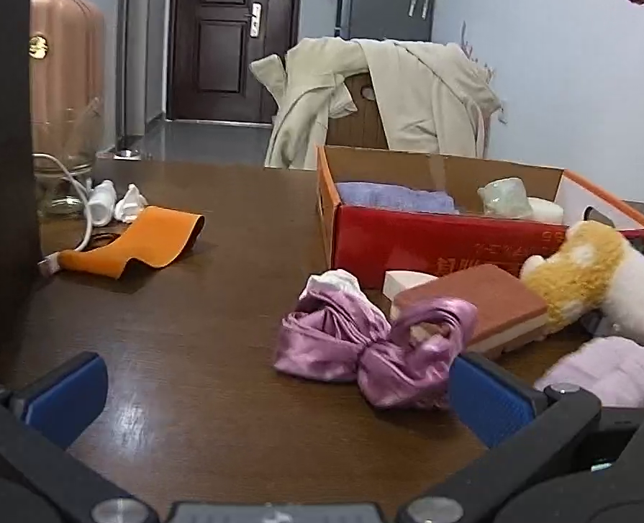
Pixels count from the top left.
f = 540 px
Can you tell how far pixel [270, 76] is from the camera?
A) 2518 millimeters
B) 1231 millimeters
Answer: B)
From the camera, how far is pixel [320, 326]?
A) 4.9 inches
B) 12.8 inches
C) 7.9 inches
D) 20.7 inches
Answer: B)
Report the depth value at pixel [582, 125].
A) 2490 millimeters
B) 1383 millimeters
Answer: B)
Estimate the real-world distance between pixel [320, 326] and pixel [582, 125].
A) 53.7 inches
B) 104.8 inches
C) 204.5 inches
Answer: A)
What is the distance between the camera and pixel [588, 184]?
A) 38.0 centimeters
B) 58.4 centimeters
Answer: B)
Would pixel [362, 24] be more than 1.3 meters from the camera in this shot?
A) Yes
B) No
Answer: A)
